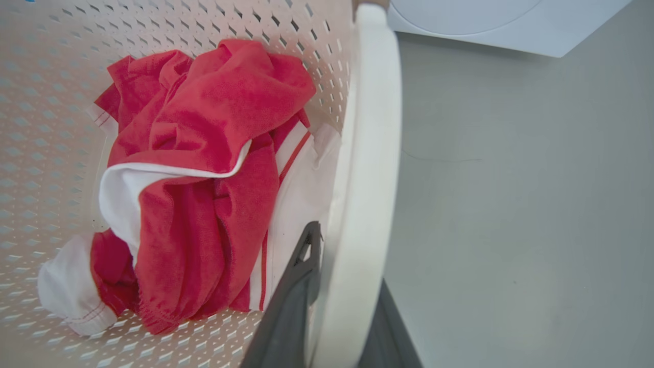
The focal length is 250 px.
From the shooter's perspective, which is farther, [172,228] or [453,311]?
[453,311]

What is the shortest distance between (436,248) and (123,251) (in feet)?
0.689

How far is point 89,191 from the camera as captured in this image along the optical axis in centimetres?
23.4

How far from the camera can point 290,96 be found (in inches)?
5.57

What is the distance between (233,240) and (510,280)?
0.192 metres

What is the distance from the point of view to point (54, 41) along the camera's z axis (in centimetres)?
17.0

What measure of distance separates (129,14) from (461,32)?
0.230 m

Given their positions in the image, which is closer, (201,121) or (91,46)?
(201,121)

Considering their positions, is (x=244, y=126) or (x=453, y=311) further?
(x=453, y=311)

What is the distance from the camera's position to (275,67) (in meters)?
0.152

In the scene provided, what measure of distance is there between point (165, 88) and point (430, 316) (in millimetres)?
264

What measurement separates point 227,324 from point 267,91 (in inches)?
6.00

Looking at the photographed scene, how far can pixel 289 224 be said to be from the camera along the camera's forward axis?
16.7cm

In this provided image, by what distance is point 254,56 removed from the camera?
139 mm

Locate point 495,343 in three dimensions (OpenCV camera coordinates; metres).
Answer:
(0.123, 0.117, 0.178)

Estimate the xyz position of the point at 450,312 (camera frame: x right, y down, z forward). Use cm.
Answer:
(9.2, 9.5, 18.2)

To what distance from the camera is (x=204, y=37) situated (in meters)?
0.161

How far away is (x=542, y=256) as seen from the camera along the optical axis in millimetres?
175

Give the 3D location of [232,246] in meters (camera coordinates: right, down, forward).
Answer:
(-0.054, 0.037, 0.146)

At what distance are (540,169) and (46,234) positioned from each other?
1.313ft

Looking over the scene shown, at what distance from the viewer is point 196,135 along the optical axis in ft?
0.410
